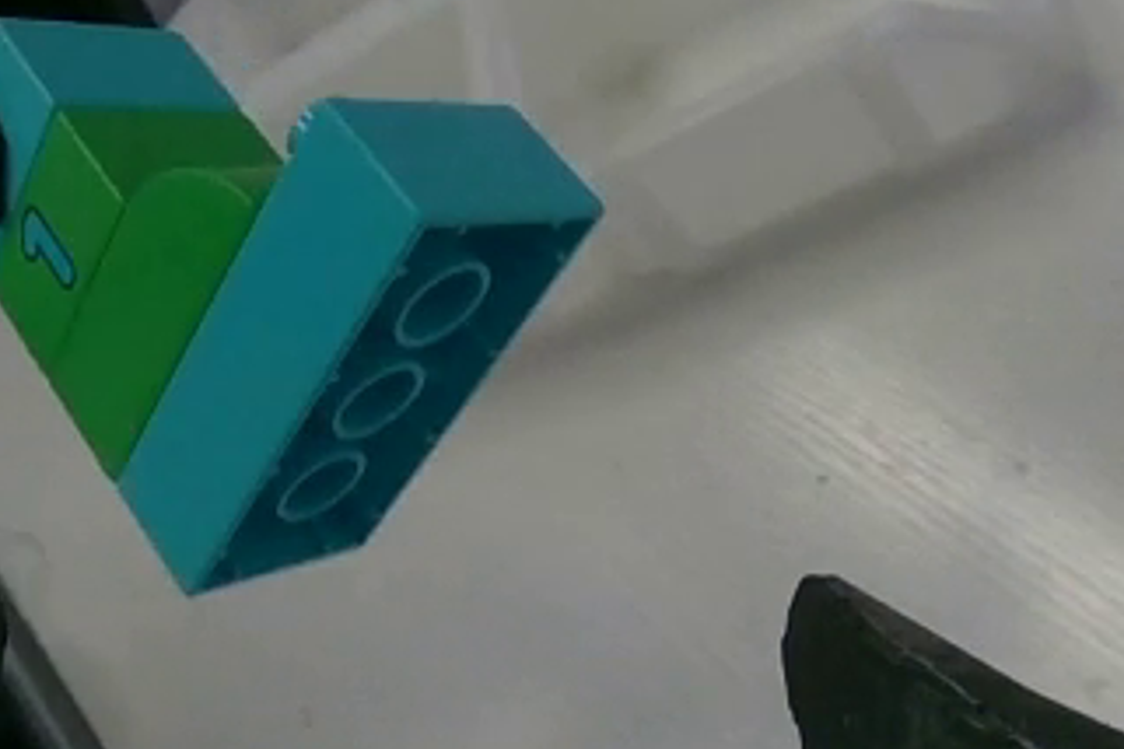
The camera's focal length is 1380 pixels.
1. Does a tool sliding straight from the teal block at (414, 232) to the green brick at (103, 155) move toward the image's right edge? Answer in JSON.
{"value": "no"}
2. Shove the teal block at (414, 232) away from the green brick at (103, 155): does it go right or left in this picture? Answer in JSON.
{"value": "right"}
